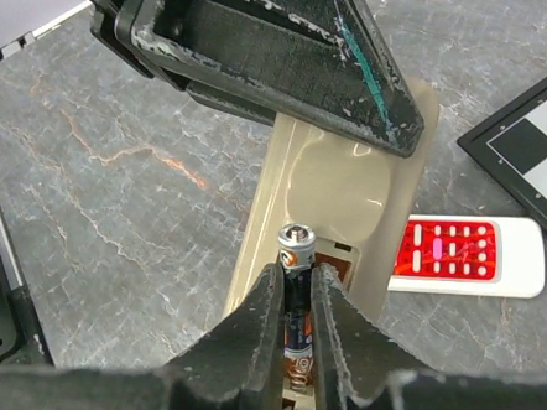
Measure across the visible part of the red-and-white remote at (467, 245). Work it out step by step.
Real size ≈ 5.3 cm
Edges: (466, 294), (468, 217)
Size in pixels = √((468 - 466)² + (294 - 217)²) = 77 px
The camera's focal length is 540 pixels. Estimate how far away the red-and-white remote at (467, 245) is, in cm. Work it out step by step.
Distance = focal length × real size / size in pixels = 540 × 5.3 / 77 = 37.2 cm
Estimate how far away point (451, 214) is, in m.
0.39
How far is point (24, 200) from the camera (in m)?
0.48
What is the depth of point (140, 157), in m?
0.47
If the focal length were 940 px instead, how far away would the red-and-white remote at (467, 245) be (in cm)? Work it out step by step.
Distance = focal length × real size / size in pixels = 940 × 5.3 / 77 = 64.7 cm
